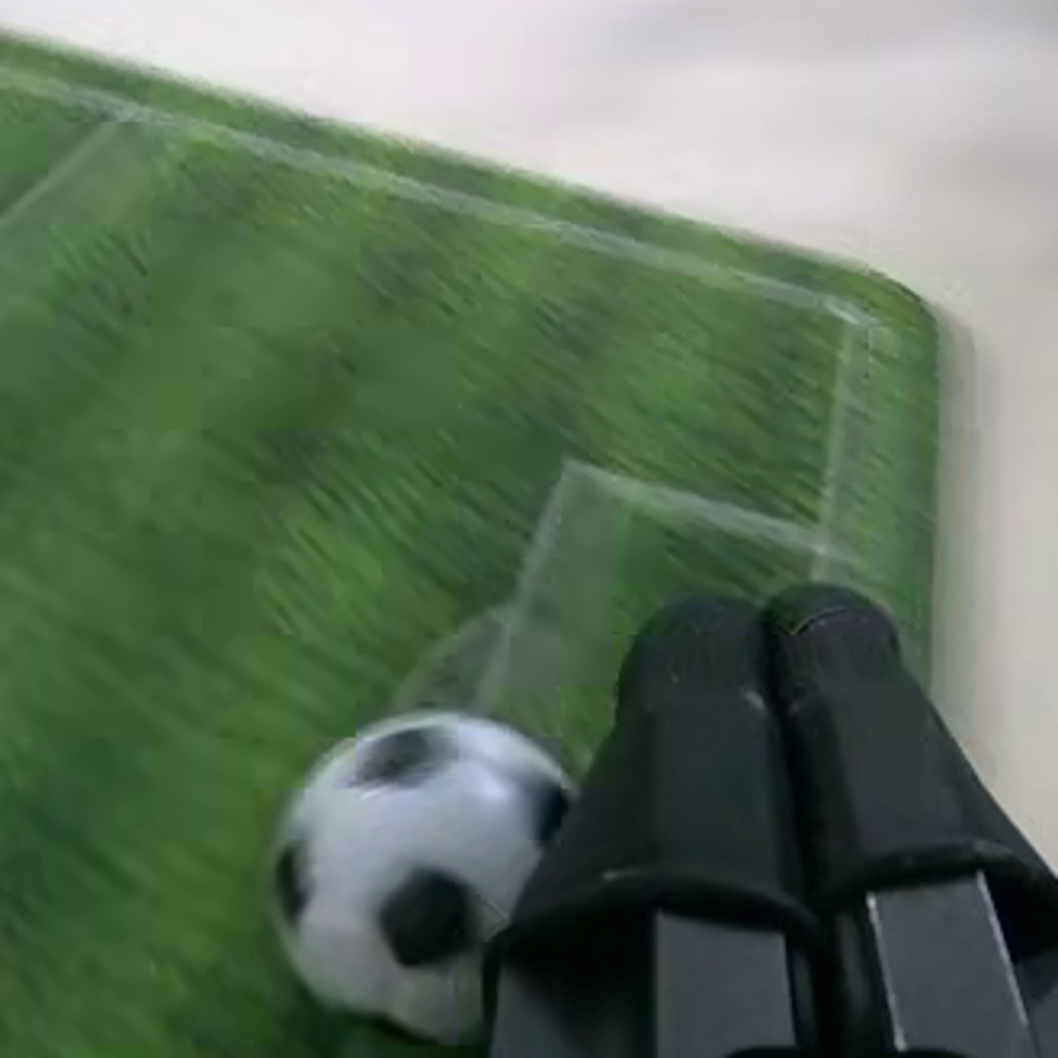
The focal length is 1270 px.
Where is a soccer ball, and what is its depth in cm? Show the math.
Location: (418, 825)
Edge pixels: (349, 1008), (464, 716)
Apparent size = √((464 - 349)² + (1008 - 716)²) = 314 px
Actual size ≈ 2.3 cm
Distance from the camera = focal length × actual size / apparent size = 1270 × 2.3 / 314 = 9.3 cm
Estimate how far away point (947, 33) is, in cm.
25.2
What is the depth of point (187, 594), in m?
0.121
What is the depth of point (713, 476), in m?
0.146
